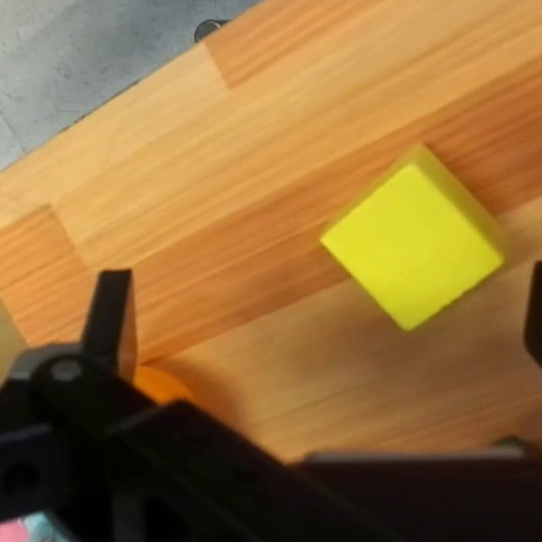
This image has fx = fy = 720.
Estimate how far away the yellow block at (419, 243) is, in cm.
15.4
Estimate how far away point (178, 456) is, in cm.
8.7
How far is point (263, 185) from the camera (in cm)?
19.4
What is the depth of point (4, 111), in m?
0.88
